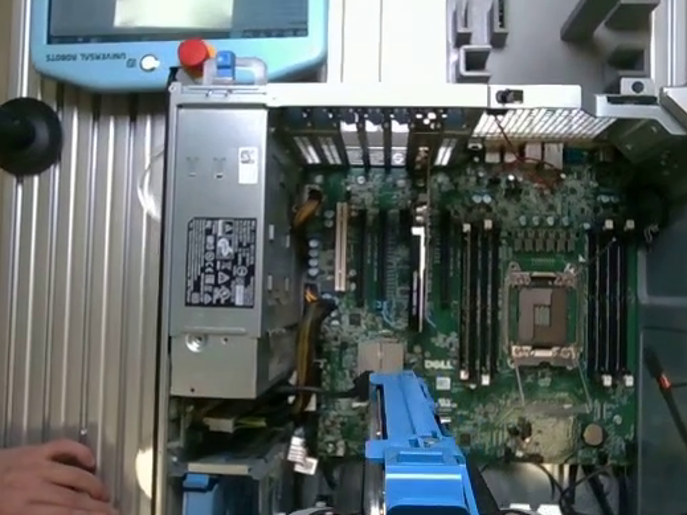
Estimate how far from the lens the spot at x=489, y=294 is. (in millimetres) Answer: That's 501 millimetres.
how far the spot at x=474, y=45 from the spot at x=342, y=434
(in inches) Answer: About 15.7 inches.
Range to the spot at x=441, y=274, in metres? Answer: It's roughly 0.504 metres from the lens.
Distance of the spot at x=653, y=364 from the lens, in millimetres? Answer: Close to 363 millimetres.
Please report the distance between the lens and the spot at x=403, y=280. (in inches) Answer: 20.3 inches, roughly.
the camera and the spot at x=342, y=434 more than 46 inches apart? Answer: no
